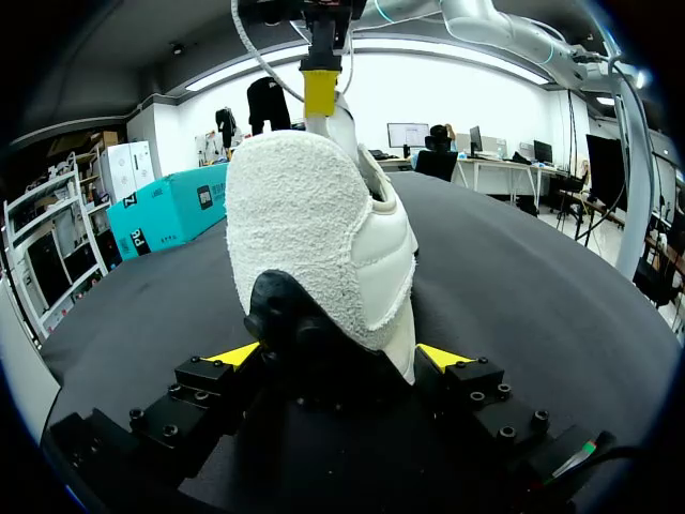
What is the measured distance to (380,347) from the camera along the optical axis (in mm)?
87

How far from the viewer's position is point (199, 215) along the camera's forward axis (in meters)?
0.450

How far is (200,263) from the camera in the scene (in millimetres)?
287

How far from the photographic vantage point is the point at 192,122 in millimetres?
2595

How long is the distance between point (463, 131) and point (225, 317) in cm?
382.5

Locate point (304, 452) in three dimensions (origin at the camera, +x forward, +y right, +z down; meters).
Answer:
(0.074, -0.016, 0.086)

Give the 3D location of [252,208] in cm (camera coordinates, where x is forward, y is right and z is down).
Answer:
(7.1, -3.0, -1.8)

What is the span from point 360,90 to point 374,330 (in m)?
3.418

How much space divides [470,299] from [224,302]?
214 mm

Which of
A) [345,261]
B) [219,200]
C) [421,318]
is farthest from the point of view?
[219,200]

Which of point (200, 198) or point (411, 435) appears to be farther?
point (200, 198)

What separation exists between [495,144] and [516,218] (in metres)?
3.784

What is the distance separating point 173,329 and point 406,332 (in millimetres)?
194

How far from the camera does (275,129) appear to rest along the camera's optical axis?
191.3 cm

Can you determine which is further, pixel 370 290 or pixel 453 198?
pixel 453 198

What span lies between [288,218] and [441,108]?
368.2 centimetres

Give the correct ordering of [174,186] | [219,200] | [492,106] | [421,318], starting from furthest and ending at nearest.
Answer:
[492,106]
[219,200]
[174,186]
[421,318]

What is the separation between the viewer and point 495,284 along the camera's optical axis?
16.1 cm

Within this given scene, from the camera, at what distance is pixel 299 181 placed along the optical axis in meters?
0.069

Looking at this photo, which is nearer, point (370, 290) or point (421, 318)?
point (370, 290)

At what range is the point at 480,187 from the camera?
306.8 cm

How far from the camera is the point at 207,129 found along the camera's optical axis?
2.687 m

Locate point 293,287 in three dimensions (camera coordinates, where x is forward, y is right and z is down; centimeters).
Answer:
(7.3, -1.5, 0.8)
